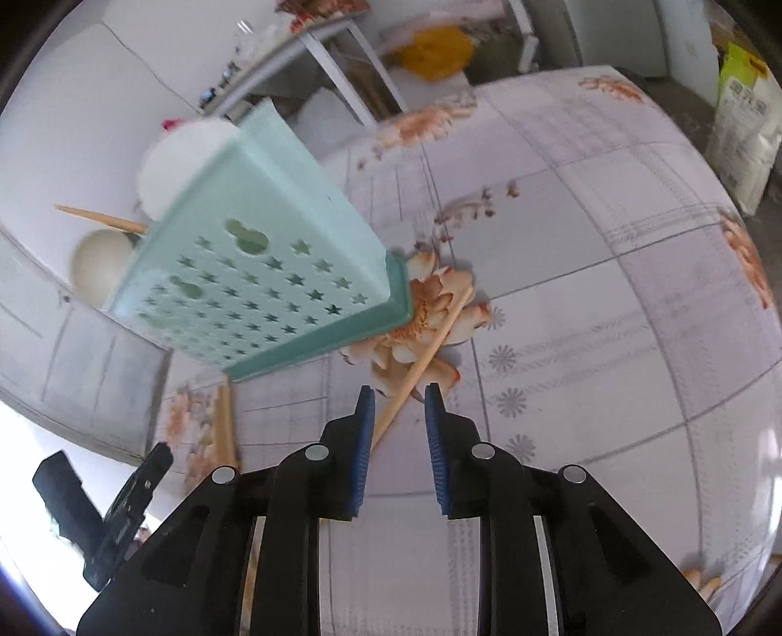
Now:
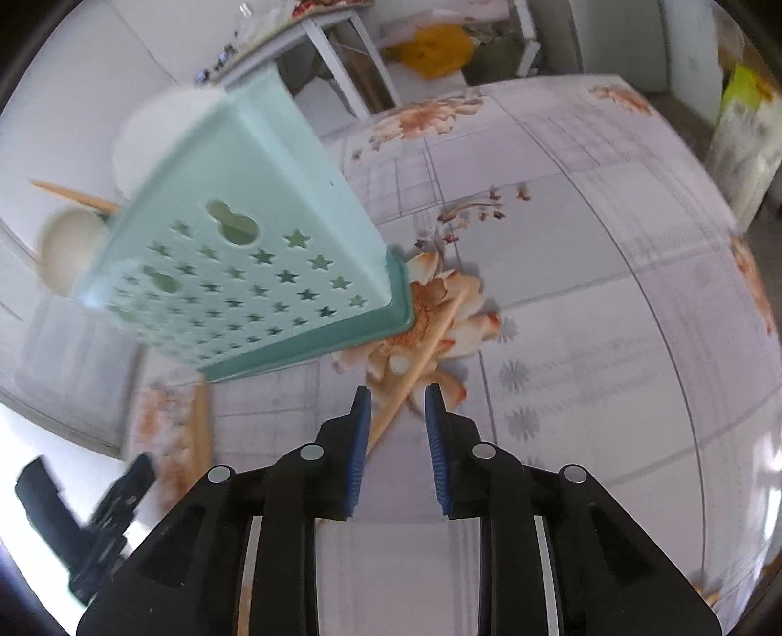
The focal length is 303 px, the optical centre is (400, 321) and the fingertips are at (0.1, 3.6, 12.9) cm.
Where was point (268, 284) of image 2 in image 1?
[280, 287]
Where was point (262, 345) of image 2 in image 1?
[278, 344]
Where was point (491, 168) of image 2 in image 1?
[488, 170]
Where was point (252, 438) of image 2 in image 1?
[272, 430]
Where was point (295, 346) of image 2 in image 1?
[306, 344]
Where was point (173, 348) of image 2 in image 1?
[198, 350]
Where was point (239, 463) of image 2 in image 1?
[260, 455]
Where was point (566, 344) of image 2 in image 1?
[552, 328]
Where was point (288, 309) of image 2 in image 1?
[299, 309]
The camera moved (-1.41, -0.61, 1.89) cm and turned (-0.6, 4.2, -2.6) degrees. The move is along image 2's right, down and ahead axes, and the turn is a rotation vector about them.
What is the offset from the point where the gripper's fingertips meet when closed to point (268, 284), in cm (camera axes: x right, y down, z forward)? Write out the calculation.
Match in image 1: (280, 287)
Lens distortion: too large to triangulate
Depth ≈ 14.3 cm
Right of the camera ≈ -6.7 cm
Down from the camera ≈ -1.9 cm
Offset = (right, down, depth) - fingertips = (-6.7, -1.9, 14.3) - (0.1, 3.6, 12.9) = (-6.8, -5.5, 1.4) cm
Between the fingers? no
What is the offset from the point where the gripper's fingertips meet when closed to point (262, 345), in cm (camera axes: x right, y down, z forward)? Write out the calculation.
Match in image 1: (278, 344)
Lens distortion: too large to triangulate
Depth ≈ 19.5 cm
Right of the camera ≈ -9.6 cm
Down from the camera ≈ 1.7 cm
Offset = (right, down, depth) - fingertips = (-9.6, 1.7, 19.5) - (0.1, 3.6, 12.9) = (-9.7, -1.9, 6.6) cm
Between the fingers? no
